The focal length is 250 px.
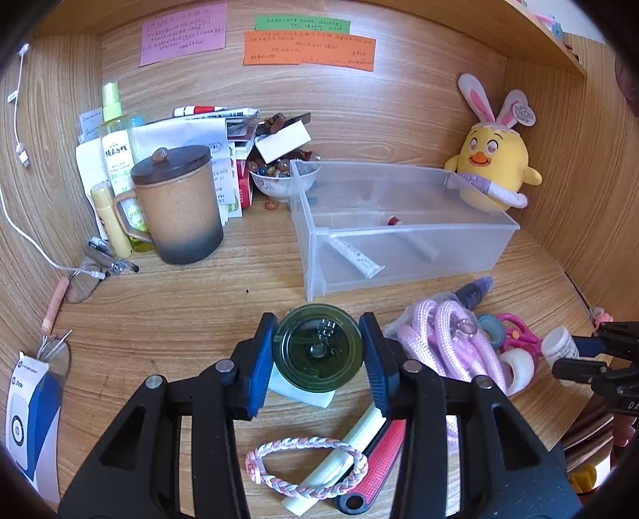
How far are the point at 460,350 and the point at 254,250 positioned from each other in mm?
235

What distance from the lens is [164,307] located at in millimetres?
205

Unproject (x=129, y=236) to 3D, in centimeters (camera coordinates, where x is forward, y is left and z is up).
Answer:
(22.6, 22.5, 2.6)

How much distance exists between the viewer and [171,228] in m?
0.215

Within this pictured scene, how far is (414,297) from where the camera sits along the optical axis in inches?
9.30

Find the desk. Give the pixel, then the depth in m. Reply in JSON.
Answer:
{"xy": [179, 315], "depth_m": 0.201}

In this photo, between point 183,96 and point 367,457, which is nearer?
point 367,457

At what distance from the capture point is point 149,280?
0.228 m

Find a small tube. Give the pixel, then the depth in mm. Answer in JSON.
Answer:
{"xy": [354, 253], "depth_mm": 200}

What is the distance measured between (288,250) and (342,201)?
120 mm

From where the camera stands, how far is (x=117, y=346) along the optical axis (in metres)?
0.161

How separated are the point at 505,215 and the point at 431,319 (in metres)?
0.197

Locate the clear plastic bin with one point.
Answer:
(415, 255)

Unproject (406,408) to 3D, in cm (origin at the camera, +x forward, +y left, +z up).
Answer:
(6.3, -2.7, -4.7)

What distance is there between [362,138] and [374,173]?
0.123 m

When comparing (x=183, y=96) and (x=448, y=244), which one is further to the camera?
(x=183, y=96)

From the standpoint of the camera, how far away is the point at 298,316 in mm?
107

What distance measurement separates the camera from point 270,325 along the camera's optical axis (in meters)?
0.106

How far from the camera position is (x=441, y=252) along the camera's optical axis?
0.226 metres

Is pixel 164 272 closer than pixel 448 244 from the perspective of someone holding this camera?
No

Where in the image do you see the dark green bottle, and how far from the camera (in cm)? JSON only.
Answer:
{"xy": [318, 347], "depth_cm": 10.2}
